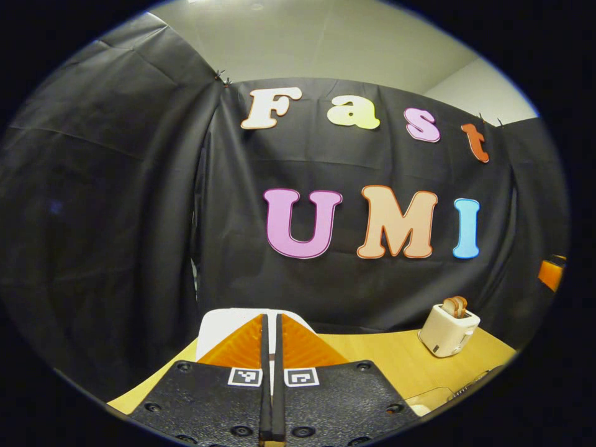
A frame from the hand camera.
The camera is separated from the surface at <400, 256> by 28.5 in.
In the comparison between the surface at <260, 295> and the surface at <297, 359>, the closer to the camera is the surface at <297, 359>.
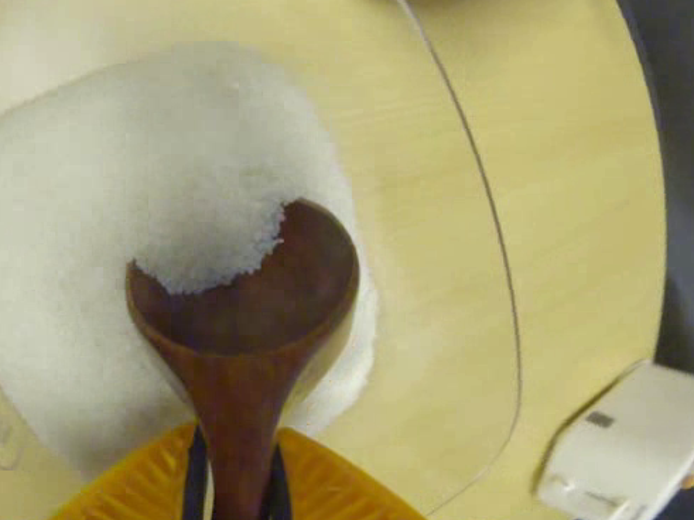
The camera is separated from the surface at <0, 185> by 5.2 in.
